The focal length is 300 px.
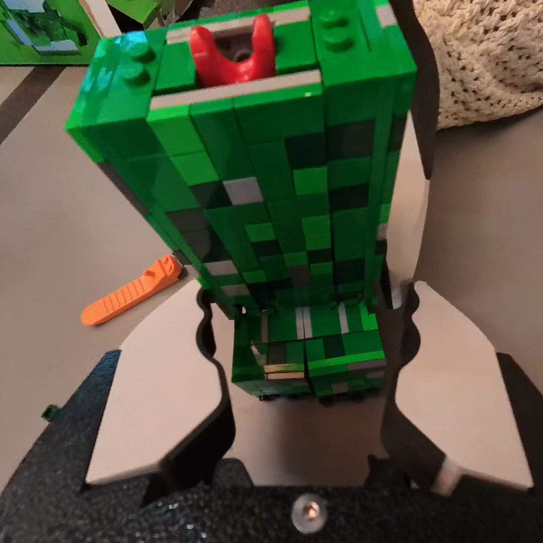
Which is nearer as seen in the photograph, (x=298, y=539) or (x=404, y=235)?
(x=298, y=539)

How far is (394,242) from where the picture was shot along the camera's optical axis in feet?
0.405

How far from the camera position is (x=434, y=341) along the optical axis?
0.084 meters

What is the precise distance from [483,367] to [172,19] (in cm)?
46.3

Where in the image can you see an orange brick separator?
[131,292]

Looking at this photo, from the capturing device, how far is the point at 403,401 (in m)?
0.066

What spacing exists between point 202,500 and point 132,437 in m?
0.024

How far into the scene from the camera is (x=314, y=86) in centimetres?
5.9

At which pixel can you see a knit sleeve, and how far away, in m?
[532,17], 0.187 m

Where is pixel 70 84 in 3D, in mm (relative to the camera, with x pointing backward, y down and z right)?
(-403, -206, -222)

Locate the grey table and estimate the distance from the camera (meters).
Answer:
[532, 252], 0.174 meters

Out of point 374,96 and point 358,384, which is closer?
point 374,96

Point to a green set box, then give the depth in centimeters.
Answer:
[13, 24], 40.2 centimeters

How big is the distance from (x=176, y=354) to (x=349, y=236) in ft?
0.198

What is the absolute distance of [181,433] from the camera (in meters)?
0.065

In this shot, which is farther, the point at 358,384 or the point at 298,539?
the point at 358,384

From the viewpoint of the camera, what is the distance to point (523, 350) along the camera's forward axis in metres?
0.147

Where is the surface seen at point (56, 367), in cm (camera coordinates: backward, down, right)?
(-21.1, 6.5, -13.7)

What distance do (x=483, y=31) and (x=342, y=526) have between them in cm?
27.5

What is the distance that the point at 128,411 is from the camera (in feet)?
0.233

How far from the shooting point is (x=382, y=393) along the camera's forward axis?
15.4 centimetres
